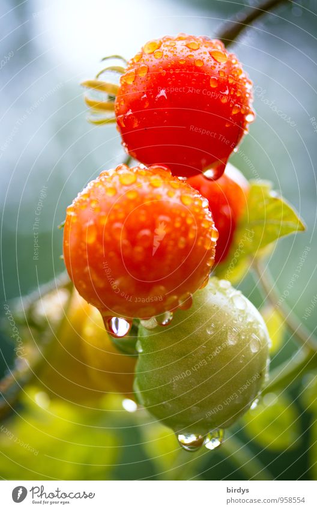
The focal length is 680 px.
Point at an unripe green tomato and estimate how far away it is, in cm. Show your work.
Location: (204, 361)
Opposite edges: (164, 423), (245, 298)
Size in the image = sqrt((245 - 164)**2 + (423 - 298)**2) = 149 px
Physical size ~ 2.9 cm
Depth = focal length * physical size / size in the image = 680 * 2.9 / 149 = 13.2 cm
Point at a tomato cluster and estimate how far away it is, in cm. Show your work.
Location: (175, 235)
Opposite edges: (166, 36), (187, 448)
Size in the image = sqrt((187 - 166)**2 + (448 - 36)**2) = 413 px
Physical size ~ 7.6 cm
Depth = focal length * physical size / size in the image = 680 * 7.6 / 413 = 12.5 cm
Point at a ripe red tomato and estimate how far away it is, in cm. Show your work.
Location: (138, 241)
Opposite edges: (83, 297), (192, 188)
Size in the image = sqrt((192 - 83)**2 + (297 - 188)**2) = 154 px
Physical size ~ 2.6 cm
Depth = focal length * physical size / size in the image = 680 * 2.6 / 154 = 11.5 cm
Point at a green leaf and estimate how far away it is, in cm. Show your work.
Location: (258, 229)
Opposite edges: (226, 278), (280, 196)
Size in the image = sqrt((280 - 226)**2 + (278 - 196)**2) = 98 px
Physical size ~ 2.3 cm
Depth = focal length * physical size / size in the image = 680 * 2.3 / 98 = 16.0 cm
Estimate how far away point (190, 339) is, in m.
0.131
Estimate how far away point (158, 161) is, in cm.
12.8
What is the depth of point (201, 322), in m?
0.131
